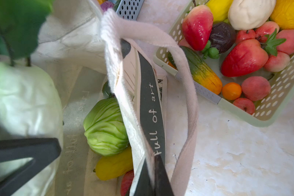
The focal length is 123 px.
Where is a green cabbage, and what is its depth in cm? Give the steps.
Pixel: (105, 128)
Opposite edges: (96, 103), (111, 155)
Apparent size = √((111 - 96)² + (155 - 103)²) = 54 px
Physical size ≈ 9.1 cm
Depth = focal length × physical size / apparent size = 123 × 9.1 / 54 = 20.7 cm
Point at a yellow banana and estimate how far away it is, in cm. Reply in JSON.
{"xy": [113, 166], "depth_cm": 23.3}
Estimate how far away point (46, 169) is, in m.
0.10
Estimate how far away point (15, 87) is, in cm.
7.5
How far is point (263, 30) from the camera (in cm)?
23.3
